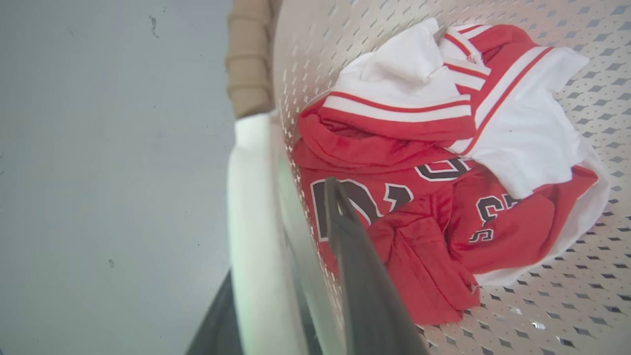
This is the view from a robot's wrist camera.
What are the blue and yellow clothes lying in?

The clothes are red and white; they're in a basket.

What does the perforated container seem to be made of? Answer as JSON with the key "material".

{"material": "plastic"}

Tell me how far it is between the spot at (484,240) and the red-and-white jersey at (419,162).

9.2 cm

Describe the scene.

A pale basket with many small holes holds a crumpled pile of red and white sports-style clothing with dark lettering. The basket stands on a plain grey surface, seen from above. Blurry dark gripper fingers and a pale strip by the basket's rim appear in the foreground.

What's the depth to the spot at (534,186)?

21.4 cm

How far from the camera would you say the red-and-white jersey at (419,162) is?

22.7 cm

